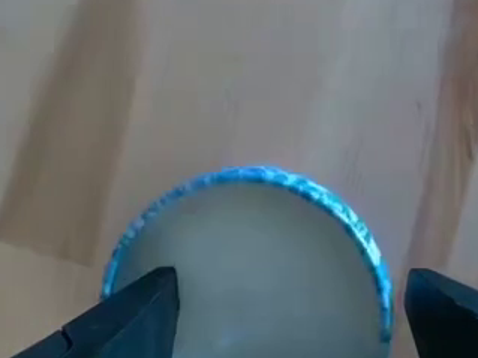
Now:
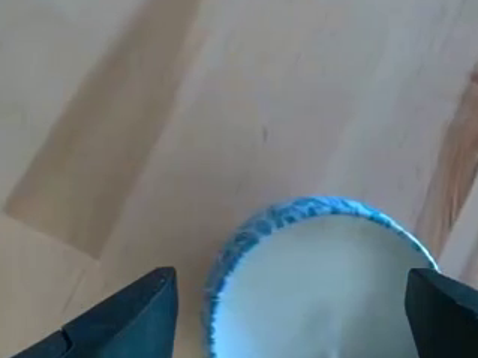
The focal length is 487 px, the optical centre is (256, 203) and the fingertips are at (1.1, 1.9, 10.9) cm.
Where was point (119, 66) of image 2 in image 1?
[70, 70]
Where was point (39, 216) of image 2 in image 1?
[26, 236]
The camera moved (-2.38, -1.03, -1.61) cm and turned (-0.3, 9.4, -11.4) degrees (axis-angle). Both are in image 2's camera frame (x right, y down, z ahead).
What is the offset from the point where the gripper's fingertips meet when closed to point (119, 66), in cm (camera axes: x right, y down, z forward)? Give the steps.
Same point in image 1: (70, 70)
Lens distortion: small
Corrected for the turn = (70, 70) rotated by (0.3, -9.4, 11.4) degrees = (5, 12)
Disparity in x = 5 - 119 = -114 px
Pixels from centre = 5 - 256 = -251 px
Depth = (focal length * move right - pixels from centre * move ahead) / disparity = (487 * (-2.38) - (-251) * (-1.61)) / (-114) = (-1159.06 - 404.11) / (-114) = -1563.17 / (-114) = 13.7 cm
Right of the camera = (x - centre x) * depth / focal length = (119 - 256) * 13.7 / 487 = -3.9 cm
Down from the camera = (y - centre y) * depth / focal length = (66 - 203) * 13.7 / 487 = -3.9 cm
Offset = (right, down, depth) - fingertips = (-3.9, -3.9, 13.7) - (1.1, 1.9, 10.9) = (-5.0, -5.8, 2.8) cm
If I closed now, would that point be between the fingertips? no
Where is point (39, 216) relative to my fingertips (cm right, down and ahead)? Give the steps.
Same point in image 1: (26, 236)
Lens distortion: small
Corrected for the turn = (26, 236) rotated by (0.3, -9.4, 11.4) degrees = (-82, 177)
Disparity in x = -82 - 39 = -121 px
Pixels from centre = -82 - 256 = -338 px
Depth = (focal length * move right - pixels from centre * move ahead) / disparity = (487 * (-2.38) - (-338) * (-1.61)) / (-121) = (-1159.06 - 544.18) / (-121) = -1703.24 / (-121) = 14.1 cm
Right of the camera = (x - centre x) * depth / focal length = (39 - 256) * 14.1 / 487 = -6.3 cm
Down from the camera = (y - centre y) * depth / focal length = (216 - 203) * 14.1 / 487 = 0.4 cm
Offset = (right, down, depth) - fingertips = (-6.3, 0.4, 14.1) - (1.1, 1.9, 10.9) = (-7.4, -1.5, 3.2) cm
If I closed now, would that point be between the fingertips? no
